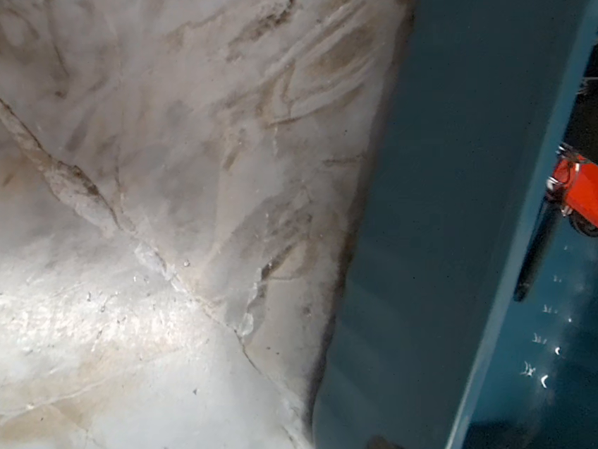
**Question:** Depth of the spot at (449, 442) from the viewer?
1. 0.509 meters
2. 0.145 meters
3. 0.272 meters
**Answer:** 2. 0.145 meters

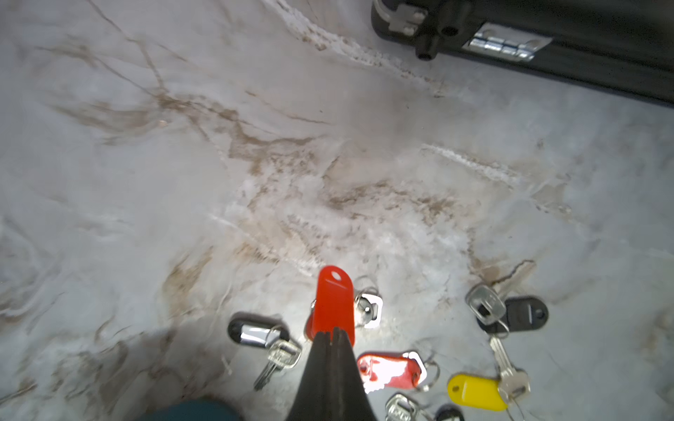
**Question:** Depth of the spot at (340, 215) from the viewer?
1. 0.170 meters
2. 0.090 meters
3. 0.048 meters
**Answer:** 1. 0.170 meters

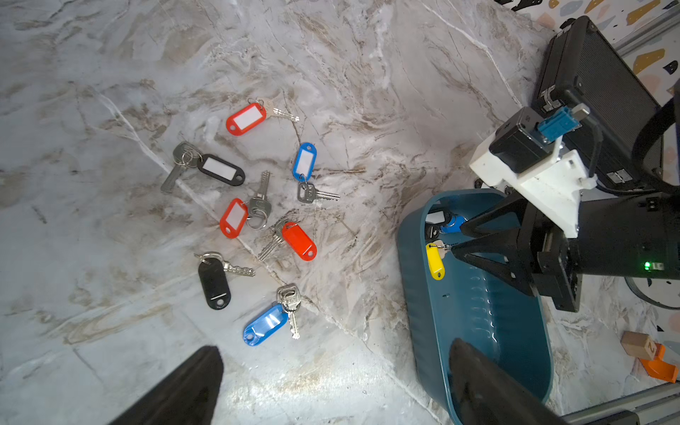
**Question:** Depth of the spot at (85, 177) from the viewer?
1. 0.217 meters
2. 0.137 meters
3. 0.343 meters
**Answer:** 1. 0.217 meters

